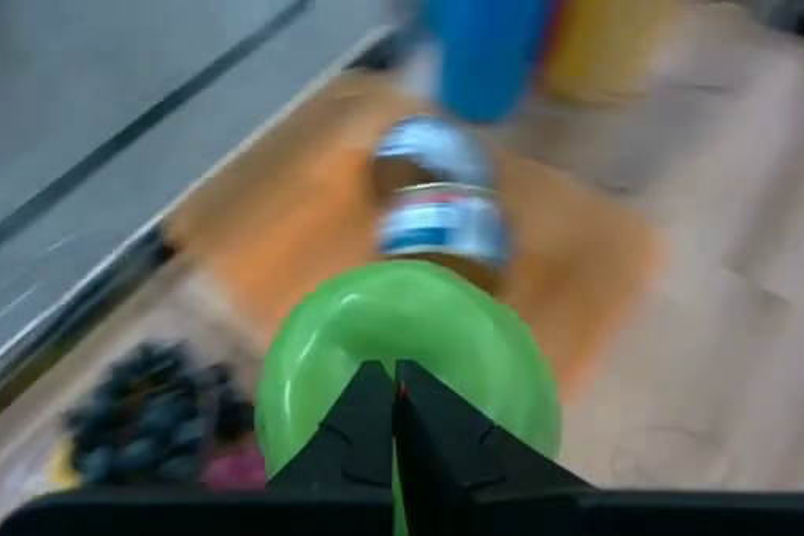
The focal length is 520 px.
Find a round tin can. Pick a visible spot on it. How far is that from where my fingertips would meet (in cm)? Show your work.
Where the fingertips would meet: pixel (392, 379), depth ≈ 11.0 cm
Round tin can: pixel (444, 222), depth ≈ 28.8 cm
Ahead = object depth - fingertip depth = 28.8 - 11.0 = 17.8 cm
Right of the fingertips ≈ 4.6 cm
Down from the fingertips ≈ -5.7 cm
Total distance = √(ahead² + right² + down²) = √(17.8² + 4.6² + (-5.7)²) = 19.2 cm
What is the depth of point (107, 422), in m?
0.262
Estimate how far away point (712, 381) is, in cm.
31.7
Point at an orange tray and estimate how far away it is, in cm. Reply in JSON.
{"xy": [271, 222], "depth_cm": 39.7}
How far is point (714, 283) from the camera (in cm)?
34.9
